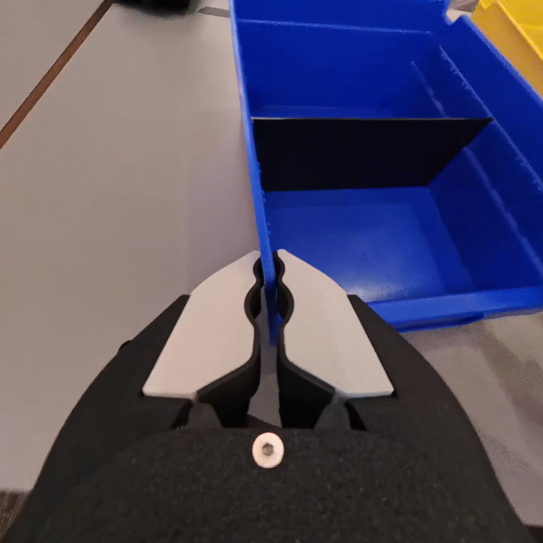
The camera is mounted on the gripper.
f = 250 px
[INFO] distance from camera to pixel 3,102 (mm): 283
[INFO] pixel 90,25 vs pixel 317,218 depth delta (mm): 118
[INFO] distance from camera to pixel 118,67 (mm): 317
